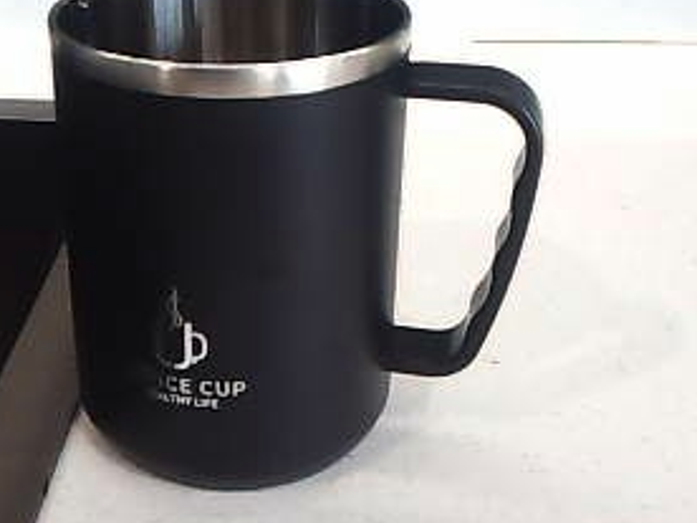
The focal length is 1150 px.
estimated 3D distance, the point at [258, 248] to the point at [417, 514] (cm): 7.8
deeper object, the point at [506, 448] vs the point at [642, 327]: point at [642, 327]
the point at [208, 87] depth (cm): 22.4
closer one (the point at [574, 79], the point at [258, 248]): point at [258, 248]
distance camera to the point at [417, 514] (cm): 27.5
